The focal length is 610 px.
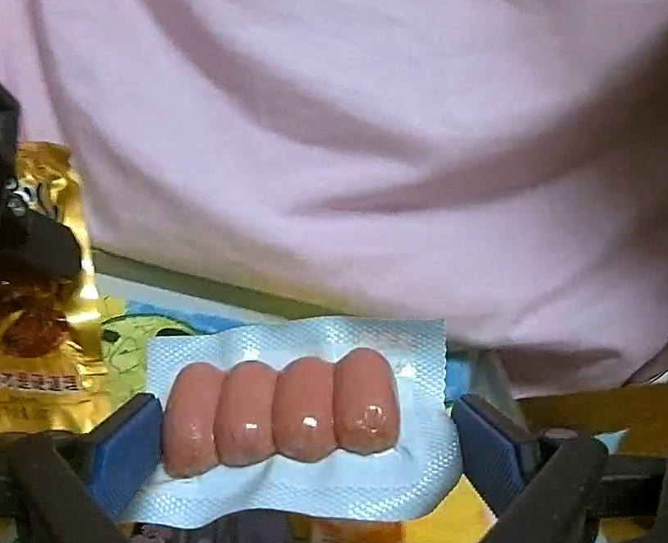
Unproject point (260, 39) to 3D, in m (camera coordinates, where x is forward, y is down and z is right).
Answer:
(0.379, -0.153, -0.048)

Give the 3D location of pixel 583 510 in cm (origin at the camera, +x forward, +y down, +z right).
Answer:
(7.3, 3.2, 3.4)

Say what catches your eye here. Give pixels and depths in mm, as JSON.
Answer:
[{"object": "sausage pack", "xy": [286, 411], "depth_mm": 133}]

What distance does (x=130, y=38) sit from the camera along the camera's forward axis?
385 millimetres

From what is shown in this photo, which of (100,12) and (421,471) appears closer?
(421,471)

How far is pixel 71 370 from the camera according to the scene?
6.85 inches

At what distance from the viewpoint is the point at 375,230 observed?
37.0 centimetres

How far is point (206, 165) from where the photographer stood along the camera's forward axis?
14.51 inches

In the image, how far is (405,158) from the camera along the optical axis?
14.60 inches

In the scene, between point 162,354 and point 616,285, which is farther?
point 616,285

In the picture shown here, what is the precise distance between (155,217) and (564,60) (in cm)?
29.1

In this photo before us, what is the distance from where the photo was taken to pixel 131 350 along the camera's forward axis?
344 millimetres

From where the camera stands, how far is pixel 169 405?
0.134 metres

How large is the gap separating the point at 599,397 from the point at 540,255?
0.333ft

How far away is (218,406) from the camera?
0.134m

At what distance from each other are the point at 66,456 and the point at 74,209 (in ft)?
0.346

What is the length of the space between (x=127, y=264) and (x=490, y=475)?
0.322 meters

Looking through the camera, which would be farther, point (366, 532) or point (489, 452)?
point (366, 532)
